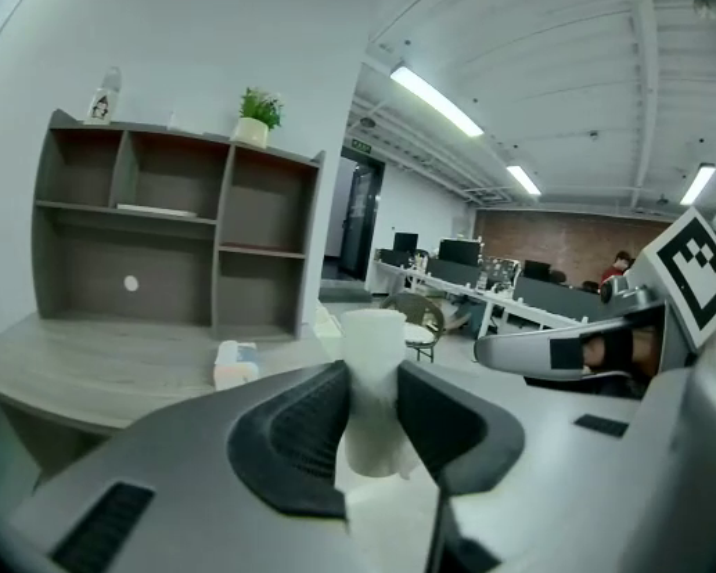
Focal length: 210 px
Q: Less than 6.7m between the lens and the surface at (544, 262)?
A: yep
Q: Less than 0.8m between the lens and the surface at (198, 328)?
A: yep
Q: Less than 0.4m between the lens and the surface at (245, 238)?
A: nope
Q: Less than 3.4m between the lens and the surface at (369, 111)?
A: yep
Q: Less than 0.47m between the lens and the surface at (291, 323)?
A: nope
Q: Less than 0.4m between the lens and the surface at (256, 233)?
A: nope
